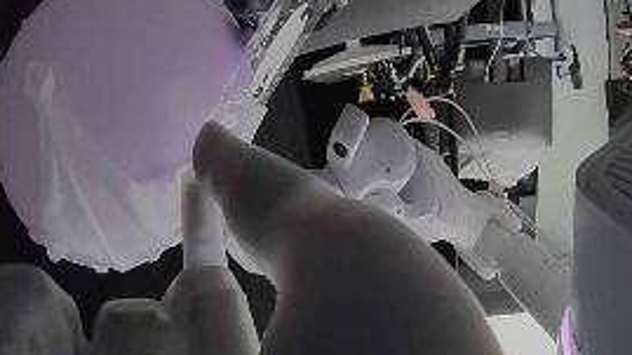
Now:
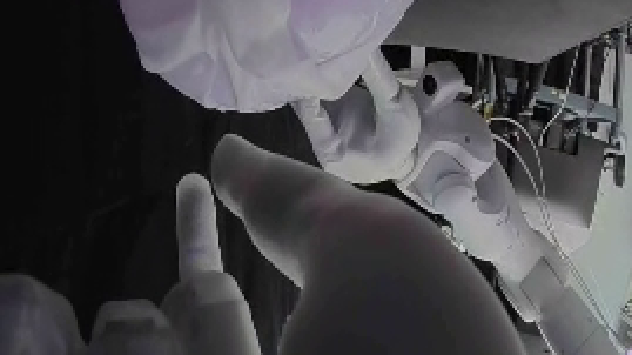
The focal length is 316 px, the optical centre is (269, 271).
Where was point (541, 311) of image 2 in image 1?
[498, 265]
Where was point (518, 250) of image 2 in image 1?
[463, 223]
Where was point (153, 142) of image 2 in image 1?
hidden
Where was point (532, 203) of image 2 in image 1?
[490, 141]
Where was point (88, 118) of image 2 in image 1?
hidden
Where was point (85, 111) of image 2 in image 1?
hidden
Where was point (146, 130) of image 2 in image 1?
hidden
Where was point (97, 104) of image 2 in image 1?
hidden
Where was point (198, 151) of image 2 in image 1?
hidden
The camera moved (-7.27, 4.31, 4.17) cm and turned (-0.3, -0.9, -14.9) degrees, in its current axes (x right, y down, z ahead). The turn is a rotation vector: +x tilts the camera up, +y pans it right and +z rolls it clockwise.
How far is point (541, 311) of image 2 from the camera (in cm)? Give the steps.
In image 1: (498, 265)
Lens distortion: too large to triangulate
Depth ≈ 42.5 cm
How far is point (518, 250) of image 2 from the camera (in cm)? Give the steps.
In image 1: (463, 223)
Lens distortion: too large to triangulate
Depth ≈ 39.8 cm
